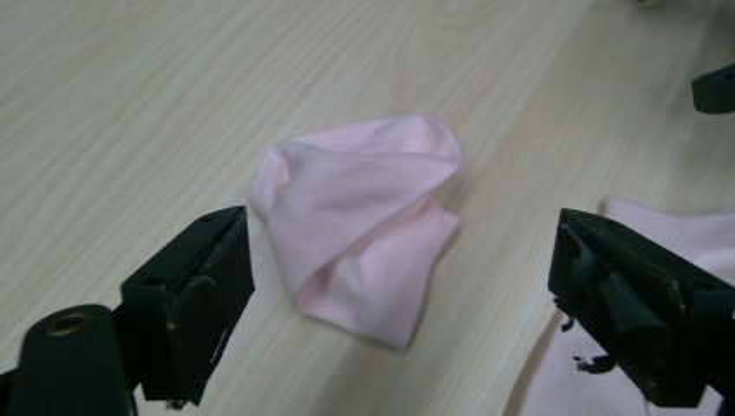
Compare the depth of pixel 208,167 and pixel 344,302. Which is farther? Pixel 208,167
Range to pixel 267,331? 0.162 metres
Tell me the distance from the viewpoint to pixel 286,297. 0.168 metres
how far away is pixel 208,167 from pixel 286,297 0.081 metres
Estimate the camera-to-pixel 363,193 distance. 0.185 metres
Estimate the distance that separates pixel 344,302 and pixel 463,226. 0.067 metres
